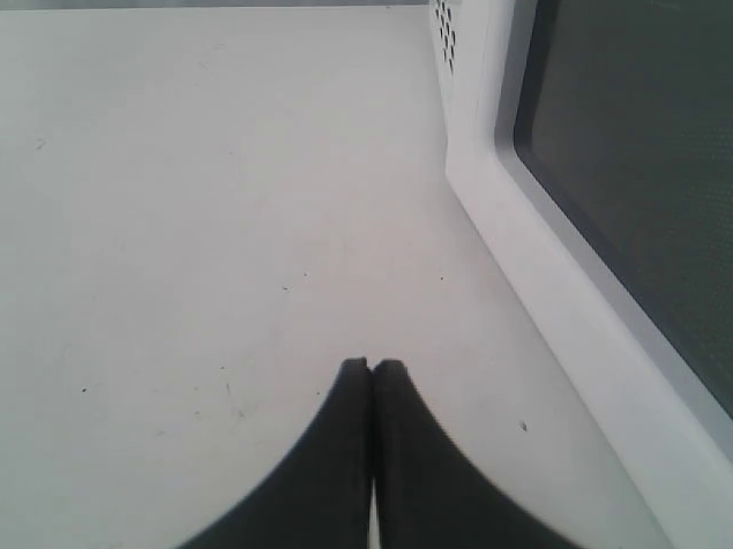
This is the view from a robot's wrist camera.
- The white table @ (171,230) is how far from the camera? No need to be exact.
- 37 cm
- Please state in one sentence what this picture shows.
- The picture shows a black gripper above a mostly bare, light-coloured surface beside a white object with a dark front panel.
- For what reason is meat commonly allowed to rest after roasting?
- Resting helps the meat retain its juices when it is carved.
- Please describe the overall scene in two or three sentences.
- The scene shows a broad, pale surface marked with a few small dark specks. A white structure with a dark panel stands along the right side, and small dark holes are visible in its side near the top. Black, tapered gripper parts extend into view from the bottom edge.
- Who's closer to the camera, the point at (221,529) or the point at (22,395)?
- The point at (221,529)
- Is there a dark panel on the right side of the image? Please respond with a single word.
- Yes
